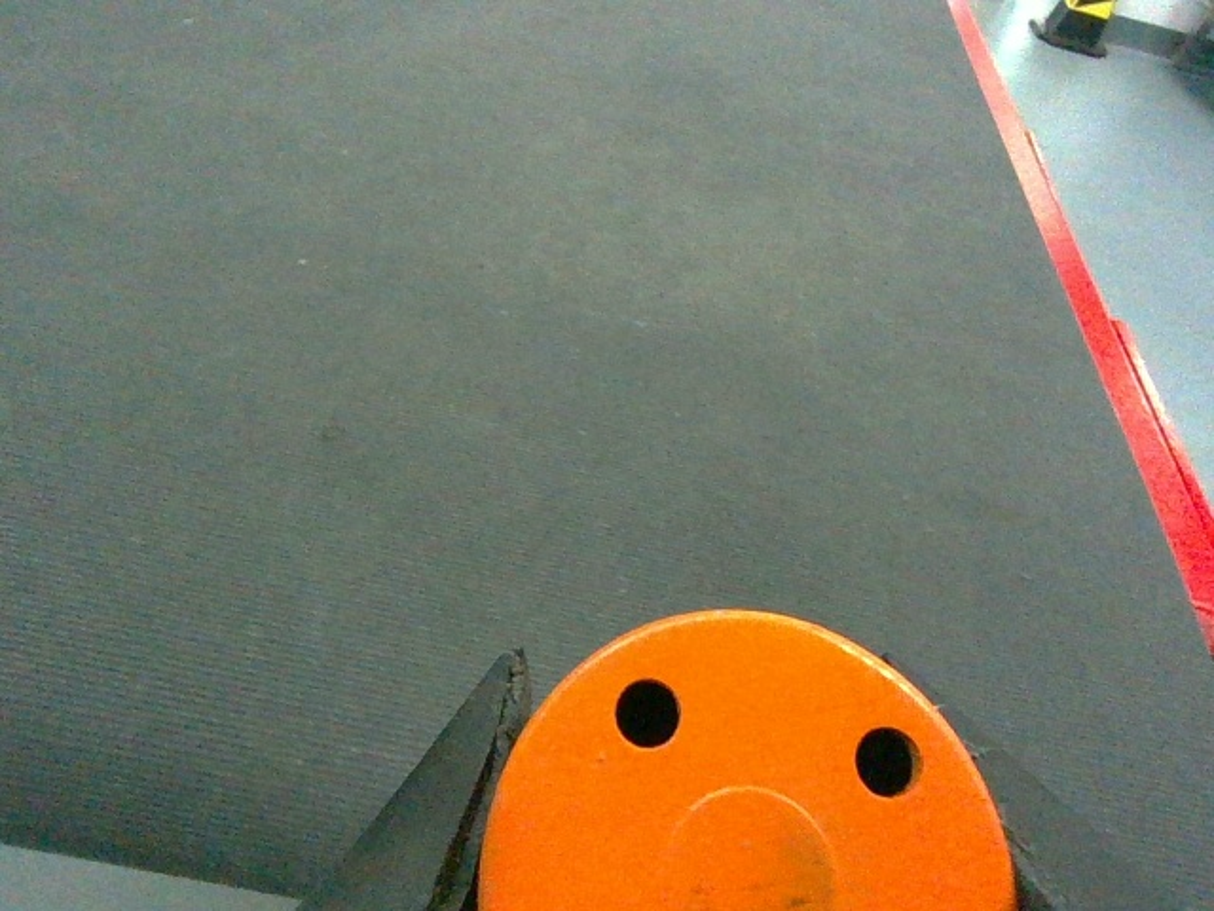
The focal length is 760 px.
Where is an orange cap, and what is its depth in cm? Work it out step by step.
Location: (750, 779)
Edges: (507, 760), (972, 760)
Span in pixels = 972 - 507 = 465 px
Physical span ≈ 4.1 cm
Depth = focal length × physical span / span in pixels = 760 × 4.1 / 465 = 6.7 cm
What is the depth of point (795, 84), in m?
0.633
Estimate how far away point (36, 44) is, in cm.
45.7
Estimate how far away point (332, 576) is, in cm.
27.2
